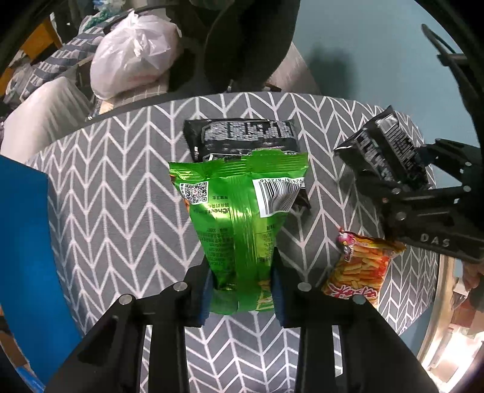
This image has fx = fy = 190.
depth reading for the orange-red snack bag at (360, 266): 12.8 centimetres
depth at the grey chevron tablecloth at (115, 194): 15.5 centimetres
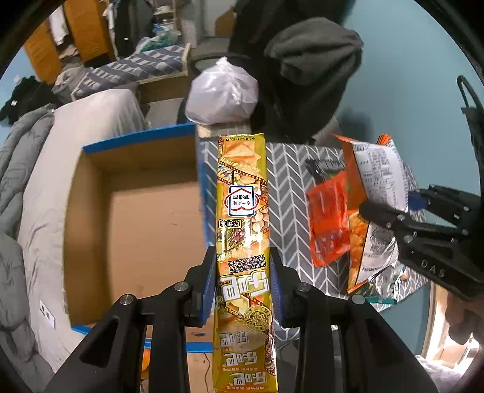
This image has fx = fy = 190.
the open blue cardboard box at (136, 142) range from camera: 25.6 centimetres
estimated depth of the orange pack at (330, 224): 27.7 centimetres
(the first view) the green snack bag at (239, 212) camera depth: 8.7 centimetres
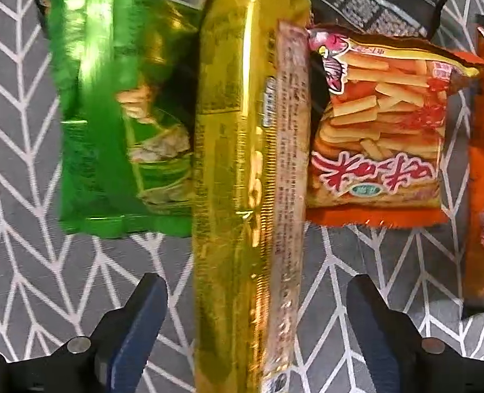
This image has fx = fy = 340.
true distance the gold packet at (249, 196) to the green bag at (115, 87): 5.5 centimetres
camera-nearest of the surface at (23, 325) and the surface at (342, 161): the surface at (342, 161)
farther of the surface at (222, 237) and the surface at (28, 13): the surface at (28, 13)
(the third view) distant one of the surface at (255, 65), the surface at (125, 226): the surface at (125, 226)
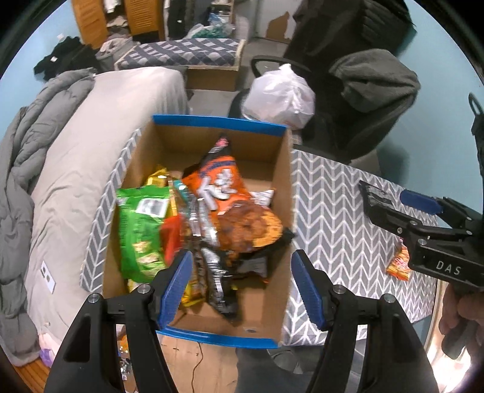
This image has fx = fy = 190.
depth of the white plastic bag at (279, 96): 53.5 centimetres
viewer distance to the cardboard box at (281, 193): 27.0 centimetres
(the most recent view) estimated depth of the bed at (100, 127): 66.5 centimetres
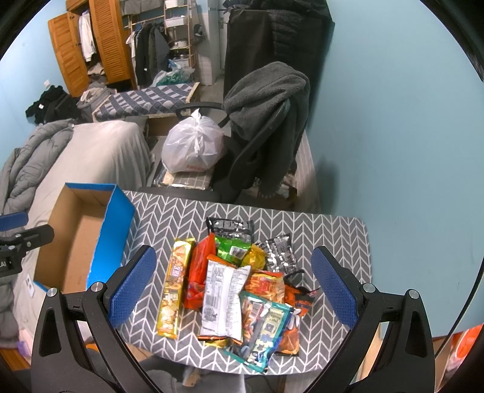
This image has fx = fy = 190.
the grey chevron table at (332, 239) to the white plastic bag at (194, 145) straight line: 58.5 centimetres
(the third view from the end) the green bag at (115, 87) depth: 9.6 centimetres
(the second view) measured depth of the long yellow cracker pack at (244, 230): 11.2 centimetres
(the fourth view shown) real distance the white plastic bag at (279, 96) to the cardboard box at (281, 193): 43.7 centimetres
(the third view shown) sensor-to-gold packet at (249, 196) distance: 10.6 centimetres
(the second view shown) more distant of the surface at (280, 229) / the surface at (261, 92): the surface at (261, 92)
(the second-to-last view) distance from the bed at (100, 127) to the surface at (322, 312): 103.7 centimetres
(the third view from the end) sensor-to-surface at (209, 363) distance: 12.0 centimetres
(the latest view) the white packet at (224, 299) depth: 26.1 centimetres
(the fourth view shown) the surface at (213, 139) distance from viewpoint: 30.3 centimetres
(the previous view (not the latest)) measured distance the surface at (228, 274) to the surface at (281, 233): 7.9 centimetres
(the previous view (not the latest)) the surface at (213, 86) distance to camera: 136.1 centimetres
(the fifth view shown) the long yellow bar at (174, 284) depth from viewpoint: 33.2 centimetres
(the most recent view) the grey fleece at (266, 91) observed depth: 42.5 centimetres
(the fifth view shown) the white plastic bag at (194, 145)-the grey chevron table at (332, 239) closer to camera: the grey chevron table
